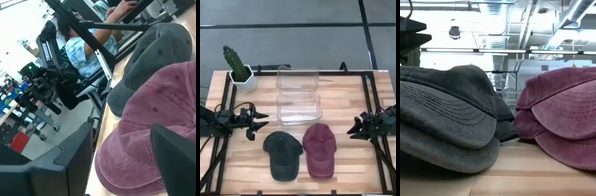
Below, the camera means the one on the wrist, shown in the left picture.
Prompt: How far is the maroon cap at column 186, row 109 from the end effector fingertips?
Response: roughly 0.183 metres

